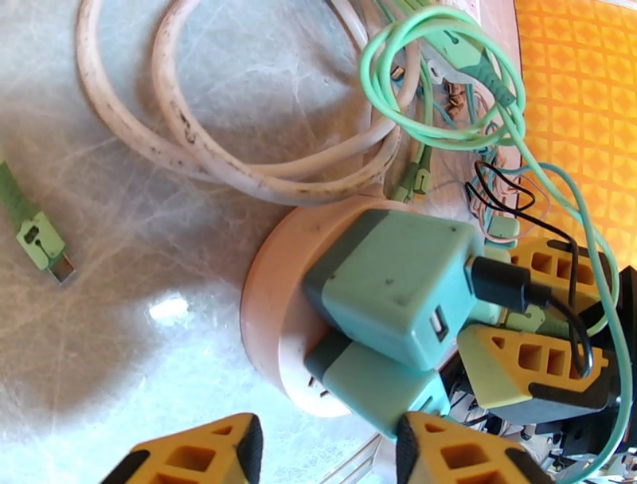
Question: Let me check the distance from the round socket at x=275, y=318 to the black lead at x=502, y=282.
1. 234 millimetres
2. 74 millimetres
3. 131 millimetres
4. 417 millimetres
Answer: 2

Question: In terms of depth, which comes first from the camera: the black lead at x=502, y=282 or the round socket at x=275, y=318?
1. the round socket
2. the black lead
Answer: 2

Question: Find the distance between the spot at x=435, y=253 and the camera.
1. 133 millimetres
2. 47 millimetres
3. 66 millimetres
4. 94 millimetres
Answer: 4

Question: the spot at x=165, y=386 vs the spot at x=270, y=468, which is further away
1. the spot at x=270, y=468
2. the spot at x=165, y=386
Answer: 1

